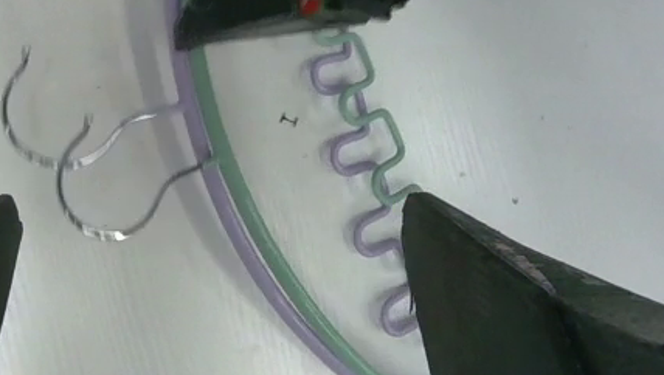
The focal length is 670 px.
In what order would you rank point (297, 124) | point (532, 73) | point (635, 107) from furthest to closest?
point (635, 107) → point (532, 73) → point (297, 124)

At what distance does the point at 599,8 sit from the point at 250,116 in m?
0.256

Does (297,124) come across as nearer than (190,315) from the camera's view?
No

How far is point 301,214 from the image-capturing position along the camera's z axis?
0.385 meters

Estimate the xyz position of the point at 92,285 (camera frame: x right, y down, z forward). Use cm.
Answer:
(-12.4, 5.2, 33.8)

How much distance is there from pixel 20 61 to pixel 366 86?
197 mm

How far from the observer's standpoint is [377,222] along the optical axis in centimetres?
40.4

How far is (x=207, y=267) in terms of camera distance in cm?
36.2

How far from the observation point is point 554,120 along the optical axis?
1.494 feet

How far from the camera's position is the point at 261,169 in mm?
376

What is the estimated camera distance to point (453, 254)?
0.123 meters

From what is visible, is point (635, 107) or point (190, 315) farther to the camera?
point (635, 107)

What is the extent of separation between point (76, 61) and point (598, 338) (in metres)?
0.313

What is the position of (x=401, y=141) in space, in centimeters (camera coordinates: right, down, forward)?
(3.9, -2.8, 41.1)

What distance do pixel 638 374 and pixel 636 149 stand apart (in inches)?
17.43

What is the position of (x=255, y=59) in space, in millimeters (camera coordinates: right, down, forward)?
(-44, -72, 374)

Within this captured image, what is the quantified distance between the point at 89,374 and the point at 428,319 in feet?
0.841

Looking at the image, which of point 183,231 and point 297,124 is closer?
point 183,231

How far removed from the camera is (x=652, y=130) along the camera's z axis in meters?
0.487

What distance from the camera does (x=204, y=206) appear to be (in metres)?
0.362

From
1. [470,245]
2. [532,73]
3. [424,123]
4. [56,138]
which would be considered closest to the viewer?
[470,245]

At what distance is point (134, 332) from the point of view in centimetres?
34.7

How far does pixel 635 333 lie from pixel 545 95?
395mm
